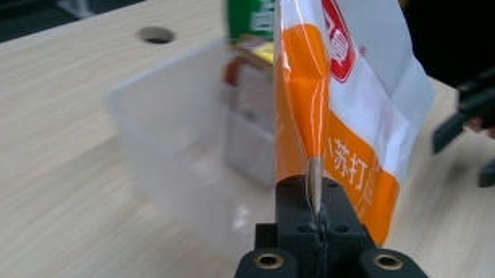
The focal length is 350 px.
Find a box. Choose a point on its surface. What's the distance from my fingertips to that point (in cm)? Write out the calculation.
Where the fingertips would meet: pixel (304, 206), depth ≈ 11.4 cm
Box: pixel (169, 105), depth ≈ 30.3 cm
Forward = object depth - fingertip depth = 30.3 - 11.4 = 18.9 cm
Right of the fingertips ≈ -10.1 cm
Down from the fingertips ≈ -7.4 cm
Straight-line distance = sqrt(forward^2 + right^2 + down^2) = sqrt(18.9^2 + (-10.1)^2 + (-7.4)^2) = 22.7 cm
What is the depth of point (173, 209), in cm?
27.0
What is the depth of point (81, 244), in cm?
26.0
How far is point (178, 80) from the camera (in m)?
0.297
